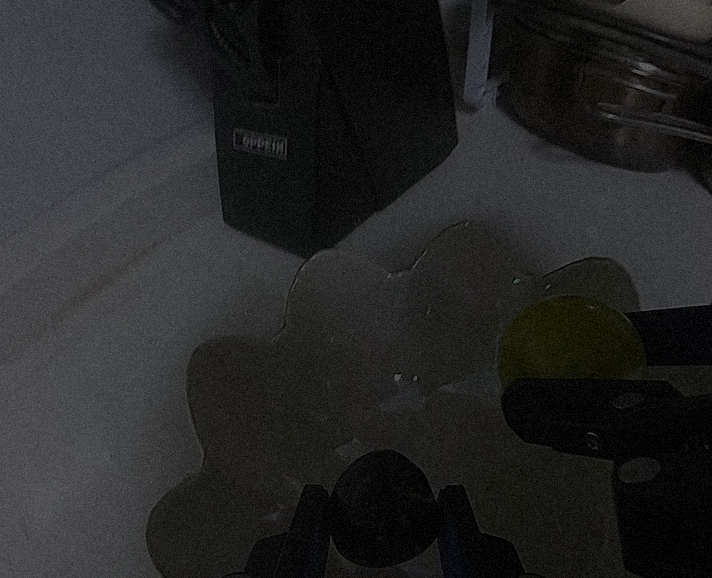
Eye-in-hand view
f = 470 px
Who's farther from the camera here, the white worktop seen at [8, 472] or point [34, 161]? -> point [34, 161]
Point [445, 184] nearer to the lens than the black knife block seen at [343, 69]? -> no
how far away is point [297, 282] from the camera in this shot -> 6.9 inches
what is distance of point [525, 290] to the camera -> 7.4 inches
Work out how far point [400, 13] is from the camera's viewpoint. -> 8.9 inches
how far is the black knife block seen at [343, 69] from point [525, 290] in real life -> 5.4 inches
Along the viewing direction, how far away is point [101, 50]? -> 8.6 inches
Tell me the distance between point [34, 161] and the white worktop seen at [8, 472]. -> 6.9 inches
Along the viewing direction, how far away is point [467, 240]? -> 7.4 inches
